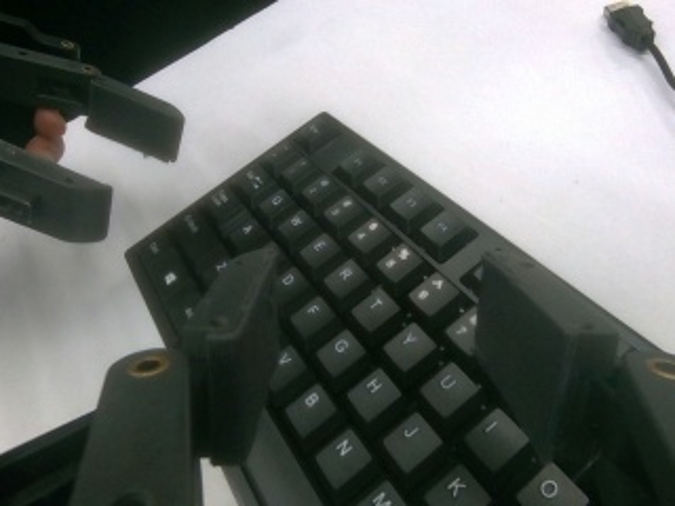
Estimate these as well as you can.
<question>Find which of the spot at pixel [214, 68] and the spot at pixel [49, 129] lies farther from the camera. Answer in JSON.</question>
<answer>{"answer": "spot at pixel [214, 68]"}</answer>
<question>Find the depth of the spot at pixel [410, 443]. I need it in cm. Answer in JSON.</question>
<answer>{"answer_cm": 13.5}</answer>
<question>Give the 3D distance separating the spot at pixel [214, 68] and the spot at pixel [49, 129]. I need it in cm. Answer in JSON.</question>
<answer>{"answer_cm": 17.8}</answer>
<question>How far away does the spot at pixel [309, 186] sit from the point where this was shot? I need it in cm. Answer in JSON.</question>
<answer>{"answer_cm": 21.1}</answer>
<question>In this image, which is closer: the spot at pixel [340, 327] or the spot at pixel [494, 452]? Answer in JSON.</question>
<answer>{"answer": "spot at pixel [494, 452]"}</answer>
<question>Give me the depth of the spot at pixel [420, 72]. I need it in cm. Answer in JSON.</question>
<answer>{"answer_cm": 27.8}</answer>
